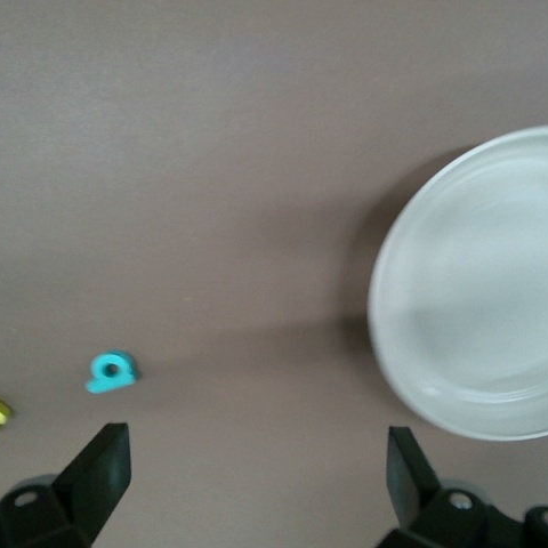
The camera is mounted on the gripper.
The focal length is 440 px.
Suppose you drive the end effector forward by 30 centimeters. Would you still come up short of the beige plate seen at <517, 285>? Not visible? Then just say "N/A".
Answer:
no
